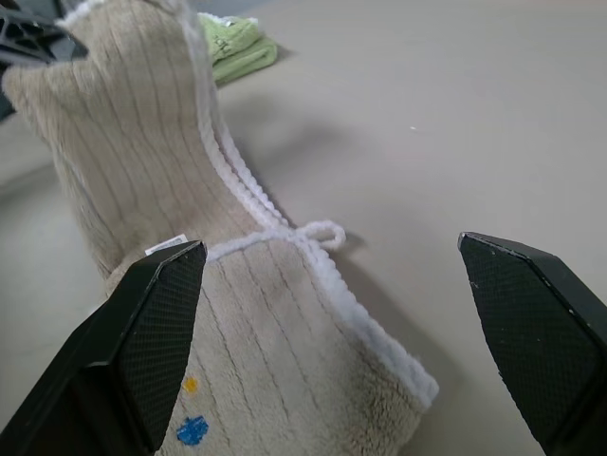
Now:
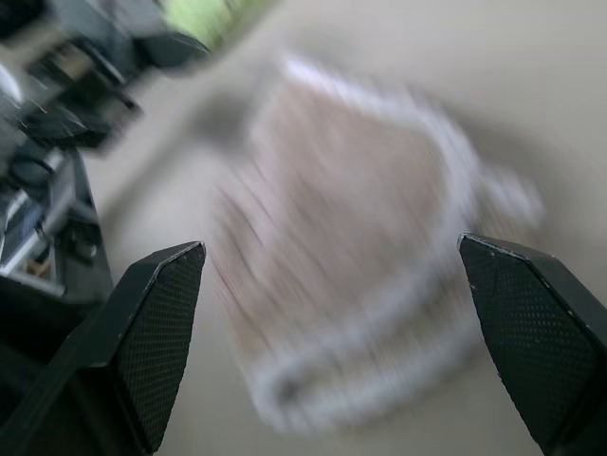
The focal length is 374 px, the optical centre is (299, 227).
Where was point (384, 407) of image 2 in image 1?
out of view
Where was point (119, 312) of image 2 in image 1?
on the gripper
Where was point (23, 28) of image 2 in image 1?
out of view
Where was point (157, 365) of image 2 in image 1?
on the gripper
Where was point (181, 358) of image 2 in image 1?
on the gripper
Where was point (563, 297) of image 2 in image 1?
on the gripper
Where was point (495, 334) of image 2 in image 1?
on the gripper
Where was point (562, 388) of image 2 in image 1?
on the gripper
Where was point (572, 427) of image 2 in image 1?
on the gripper
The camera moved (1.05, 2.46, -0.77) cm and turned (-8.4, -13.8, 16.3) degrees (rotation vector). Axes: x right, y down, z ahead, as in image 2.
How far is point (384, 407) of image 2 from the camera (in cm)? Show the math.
In image 1: out of view, so can't triangulate
Depth: about 12.7 cm
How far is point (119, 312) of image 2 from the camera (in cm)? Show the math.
In image 1: it moves with the camera, so can't triangulate
Depth: about 6.3 cm
